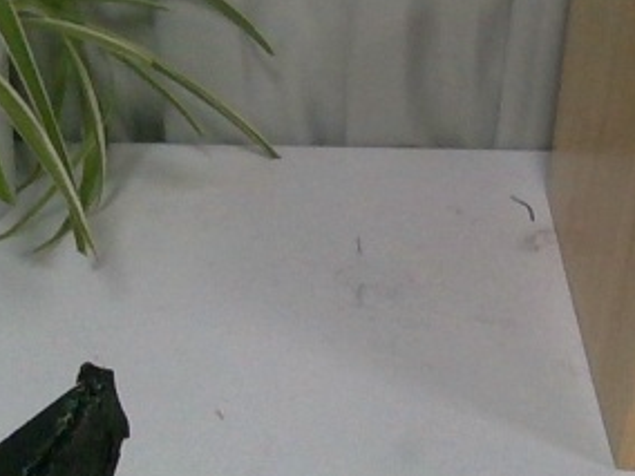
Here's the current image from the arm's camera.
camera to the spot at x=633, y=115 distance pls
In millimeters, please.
Somewhere near 396 mm.
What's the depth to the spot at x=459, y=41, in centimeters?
I'd say 64.5 cm.
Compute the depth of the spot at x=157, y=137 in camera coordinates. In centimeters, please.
Its depth is about 71.9 cm.
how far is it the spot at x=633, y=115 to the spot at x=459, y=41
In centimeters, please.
They're about 26.7 cm apart.
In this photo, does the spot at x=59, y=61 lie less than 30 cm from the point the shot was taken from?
no
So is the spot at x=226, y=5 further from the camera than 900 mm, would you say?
no
